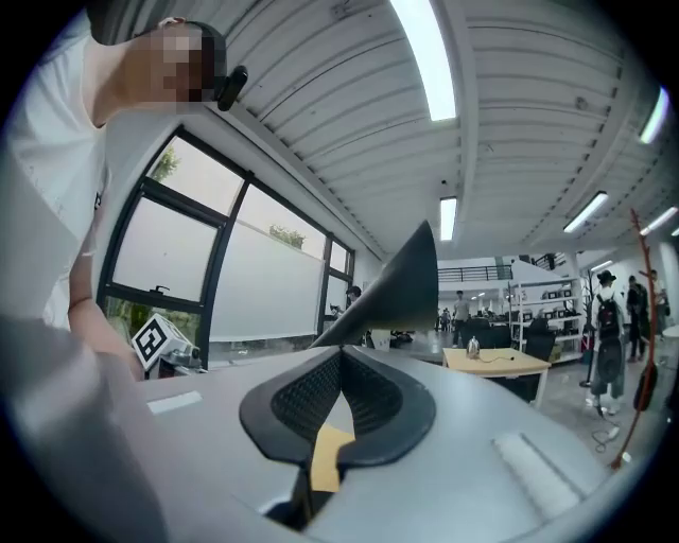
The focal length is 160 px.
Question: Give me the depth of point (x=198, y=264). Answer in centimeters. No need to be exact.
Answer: It's 117 cm away.

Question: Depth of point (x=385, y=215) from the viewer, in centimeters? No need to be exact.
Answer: It's about 274 cm away.

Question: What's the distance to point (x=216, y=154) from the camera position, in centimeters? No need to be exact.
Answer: Roughly 121 cm.

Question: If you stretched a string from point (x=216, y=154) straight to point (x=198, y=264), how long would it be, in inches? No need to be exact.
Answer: I'd say 46 in.

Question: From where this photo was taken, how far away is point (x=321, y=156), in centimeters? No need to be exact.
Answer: It's 167 cm away.

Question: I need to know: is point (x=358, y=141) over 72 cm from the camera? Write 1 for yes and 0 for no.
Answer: 1

